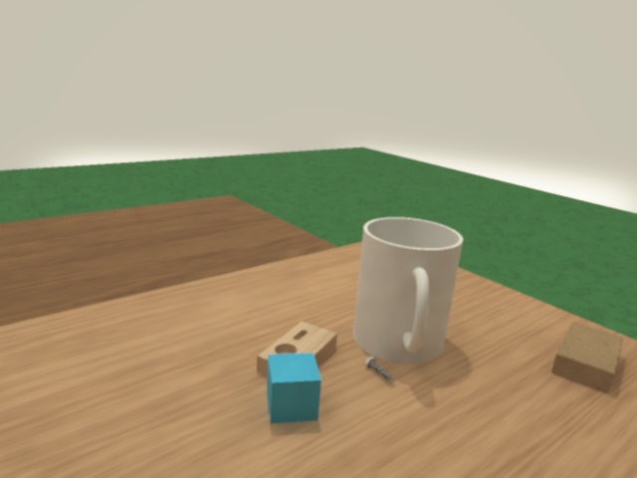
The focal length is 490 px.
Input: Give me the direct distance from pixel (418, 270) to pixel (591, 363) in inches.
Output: 6.9
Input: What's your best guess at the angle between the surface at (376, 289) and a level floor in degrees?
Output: 90
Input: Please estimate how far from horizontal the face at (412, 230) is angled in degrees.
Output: 90
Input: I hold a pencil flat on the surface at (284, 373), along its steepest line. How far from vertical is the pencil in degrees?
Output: 90
